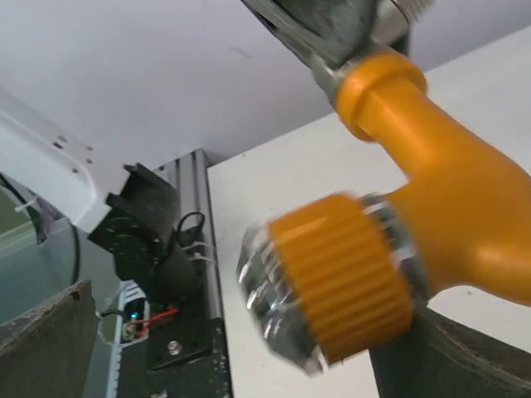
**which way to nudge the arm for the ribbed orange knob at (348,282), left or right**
Right

